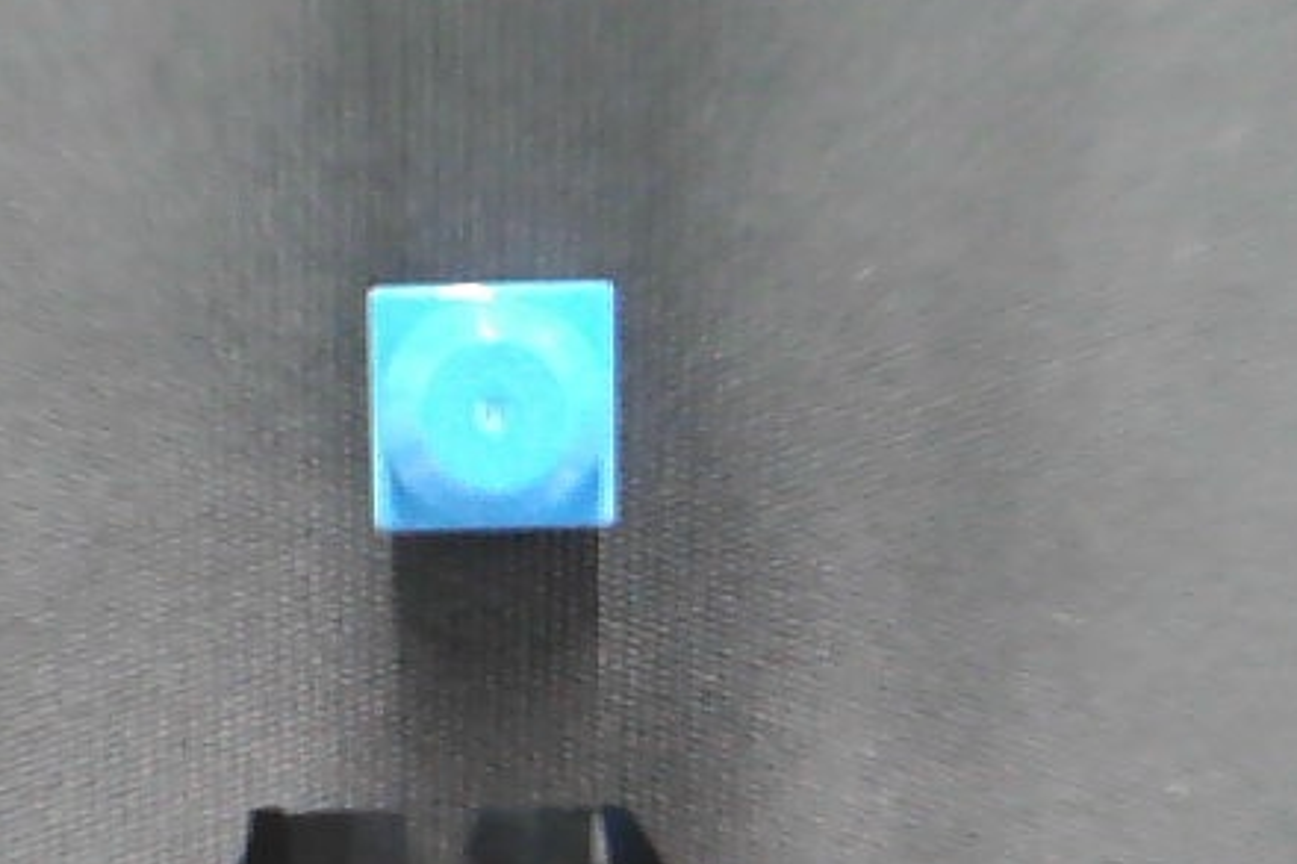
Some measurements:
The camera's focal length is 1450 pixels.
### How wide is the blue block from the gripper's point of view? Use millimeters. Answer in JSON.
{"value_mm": 32}

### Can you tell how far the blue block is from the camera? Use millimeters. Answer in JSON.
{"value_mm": 195}

